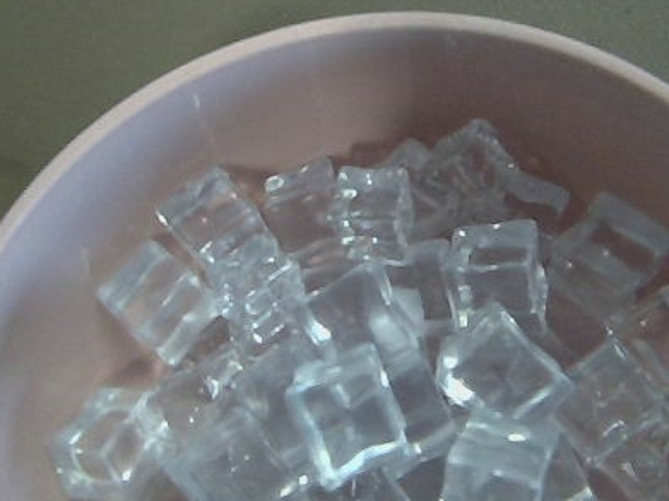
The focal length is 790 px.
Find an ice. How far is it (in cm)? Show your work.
Location: (159, 301)
Edge pixels: (123, 264), (197, 338)
Size in pixels = √((197 − 123)² + (338 − 264)²) = 105 px
Actual size ≈ 2.8 cm
Depth = focal length × actual size / size in pixels = 790 × 2.8 / 105 = 21.1 cm
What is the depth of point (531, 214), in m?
0.210
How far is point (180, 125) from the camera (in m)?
0.180
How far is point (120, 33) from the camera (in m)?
0.266
